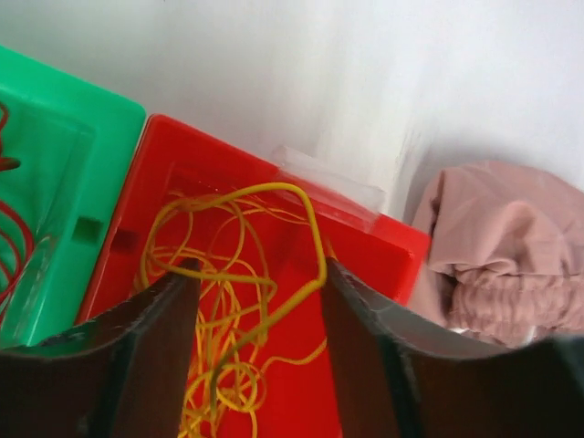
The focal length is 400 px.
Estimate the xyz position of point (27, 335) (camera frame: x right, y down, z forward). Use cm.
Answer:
(-6.9, 3.0, 9.7)

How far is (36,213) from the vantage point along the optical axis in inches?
5.99

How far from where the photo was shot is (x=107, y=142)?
0.319 feet

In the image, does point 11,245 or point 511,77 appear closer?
point 11,245

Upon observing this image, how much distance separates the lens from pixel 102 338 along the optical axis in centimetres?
7.3

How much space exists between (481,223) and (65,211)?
19.9cm

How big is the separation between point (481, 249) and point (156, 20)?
195 millimetres

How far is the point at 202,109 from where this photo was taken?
0.185 meters

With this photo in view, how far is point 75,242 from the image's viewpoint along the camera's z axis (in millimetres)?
98

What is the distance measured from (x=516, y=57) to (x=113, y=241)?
306 millimetres

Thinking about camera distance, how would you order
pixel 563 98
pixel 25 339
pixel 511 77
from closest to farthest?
pixel 25 339, pixel 511 77, pixel 563 98

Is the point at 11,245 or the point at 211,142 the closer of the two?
the point at 211,142

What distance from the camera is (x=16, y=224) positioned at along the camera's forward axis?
0.147 metres

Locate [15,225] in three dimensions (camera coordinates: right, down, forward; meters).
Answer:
(-0.111, 0.003, 0.149)

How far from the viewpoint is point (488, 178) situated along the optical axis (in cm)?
22.8

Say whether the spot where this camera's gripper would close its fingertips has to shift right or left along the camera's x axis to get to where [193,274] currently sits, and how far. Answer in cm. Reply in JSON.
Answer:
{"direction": "left", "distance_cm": 2.1}

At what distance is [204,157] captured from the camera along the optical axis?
0.366ft

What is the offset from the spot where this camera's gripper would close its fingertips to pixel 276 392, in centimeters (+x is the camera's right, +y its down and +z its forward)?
(0.5, 6.9, 4.5)

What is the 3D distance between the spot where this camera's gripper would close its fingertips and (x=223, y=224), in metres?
0.040

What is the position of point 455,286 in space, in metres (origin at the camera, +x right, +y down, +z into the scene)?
(0.102, 0.043, 0.254)

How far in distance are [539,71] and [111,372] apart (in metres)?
0.355

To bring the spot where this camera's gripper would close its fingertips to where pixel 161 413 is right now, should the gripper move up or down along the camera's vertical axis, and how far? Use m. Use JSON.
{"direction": "down", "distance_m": 0.035}

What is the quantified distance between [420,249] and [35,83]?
14.0 centimetres

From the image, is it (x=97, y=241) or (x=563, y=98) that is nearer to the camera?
(x=97, y=241)

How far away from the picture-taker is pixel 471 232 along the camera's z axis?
22.0 centimetres

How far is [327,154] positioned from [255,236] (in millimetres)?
70

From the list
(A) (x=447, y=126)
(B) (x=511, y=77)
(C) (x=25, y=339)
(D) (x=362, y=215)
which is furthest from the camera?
(B) (x=511, y=77)
